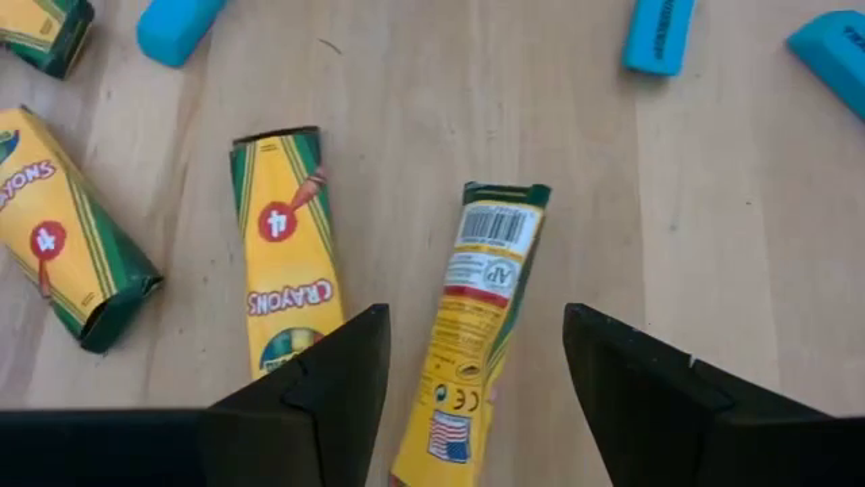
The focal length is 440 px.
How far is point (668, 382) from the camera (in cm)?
6.6
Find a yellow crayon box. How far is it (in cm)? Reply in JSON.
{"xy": [79, 257], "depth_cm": 15.7}
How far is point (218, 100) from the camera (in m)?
0.192
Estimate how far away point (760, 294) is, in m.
0.162
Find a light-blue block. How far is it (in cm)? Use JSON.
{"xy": [656, 45], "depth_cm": 17.6}
